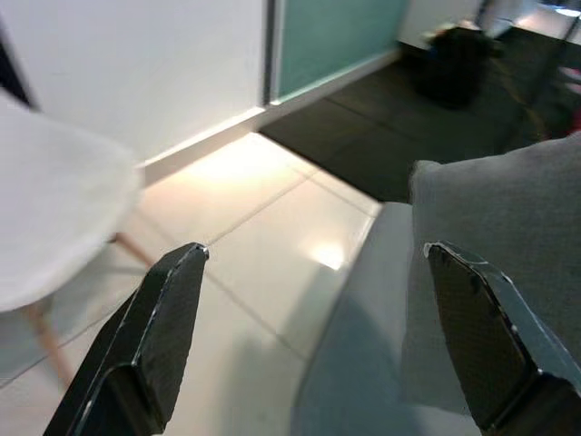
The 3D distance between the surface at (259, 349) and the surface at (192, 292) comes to 88.1 centimetres.
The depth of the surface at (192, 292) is 9.9 centimetres.
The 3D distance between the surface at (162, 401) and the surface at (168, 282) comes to 2.5 centimetres.
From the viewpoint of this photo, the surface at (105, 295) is 95.0 centimetres away.
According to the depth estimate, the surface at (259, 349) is 92.0 centimetres from the camera.
